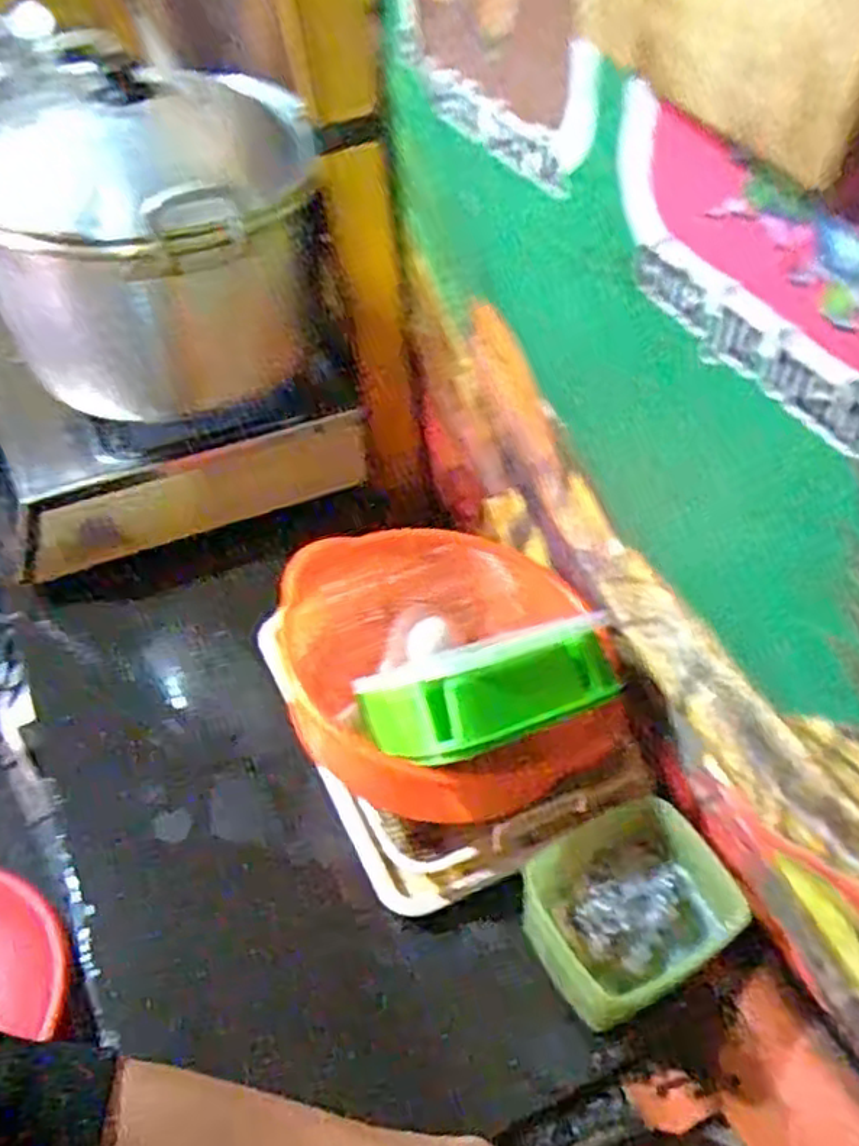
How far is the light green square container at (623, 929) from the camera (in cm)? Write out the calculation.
Edge pixels: (543, 969), (715, 854)
Actual size ~ 14.9 cm
Size in the image = sqrt((715 - 543)**2 + (969 - 854)**2) = 207 px
Focal length ~ 880 px
Distance = focal length * actual size / size in the image = 880 * 14.9 / 207 = 63.3 cm
